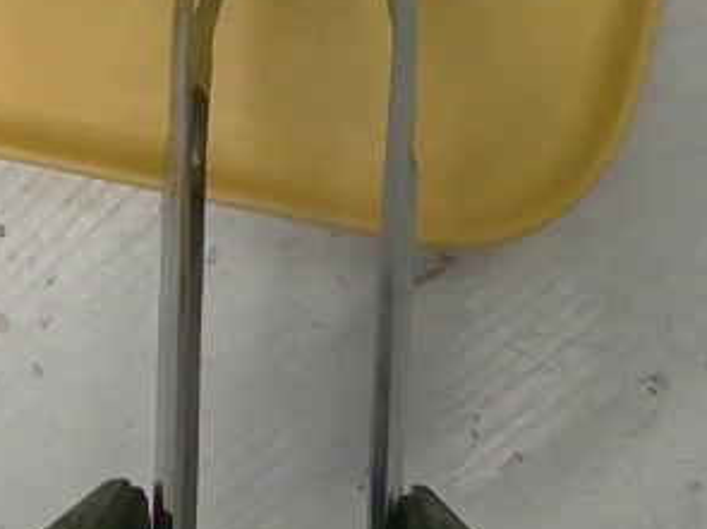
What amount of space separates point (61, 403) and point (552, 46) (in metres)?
0.13

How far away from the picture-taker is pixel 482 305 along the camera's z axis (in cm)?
22.4

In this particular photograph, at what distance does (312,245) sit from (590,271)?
0.194 feet

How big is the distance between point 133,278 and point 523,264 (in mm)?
84

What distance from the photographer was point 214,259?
224 mm

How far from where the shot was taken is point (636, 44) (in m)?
0.21

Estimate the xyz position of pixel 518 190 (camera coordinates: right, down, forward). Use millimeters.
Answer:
(34, -15, 219)

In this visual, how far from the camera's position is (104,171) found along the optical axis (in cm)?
21.0

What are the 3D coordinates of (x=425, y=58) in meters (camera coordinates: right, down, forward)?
(0.014, -0.041, 0.217)

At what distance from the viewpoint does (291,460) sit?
0.750ft

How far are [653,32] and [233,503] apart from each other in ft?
0.43

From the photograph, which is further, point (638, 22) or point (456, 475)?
point (456, 475)

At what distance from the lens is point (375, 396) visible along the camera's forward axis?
0.23 metres

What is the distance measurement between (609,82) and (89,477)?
140 mm

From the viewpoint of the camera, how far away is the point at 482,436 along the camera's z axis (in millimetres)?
228

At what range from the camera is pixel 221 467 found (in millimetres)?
229

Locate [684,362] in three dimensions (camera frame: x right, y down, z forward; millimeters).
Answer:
(71, 21, 225)

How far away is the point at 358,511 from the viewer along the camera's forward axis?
0.23 m

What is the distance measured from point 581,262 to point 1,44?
0.424ft
